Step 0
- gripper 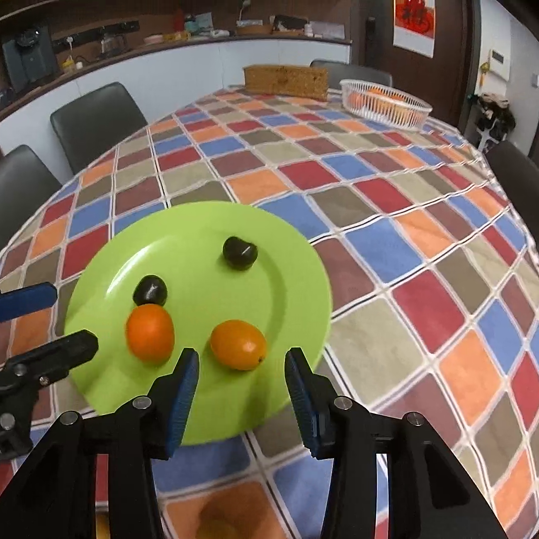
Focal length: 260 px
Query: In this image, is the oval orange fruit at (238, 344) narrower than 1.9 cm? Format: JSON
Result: {"estimate": false}
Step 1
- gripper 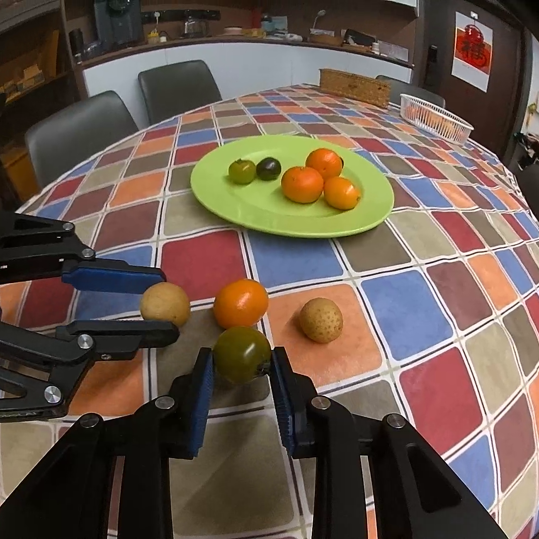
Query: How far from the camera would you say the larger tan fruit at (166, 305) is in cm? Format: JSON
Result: {"estimate_cm": 12.5}
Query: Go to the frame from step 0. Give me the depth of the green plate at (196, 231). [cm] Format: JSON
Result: {"estimate_cm": 24.2}
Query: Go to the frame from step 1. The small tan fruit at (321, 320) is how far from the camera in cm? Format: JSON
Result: {"estimate_cm": 14.3}
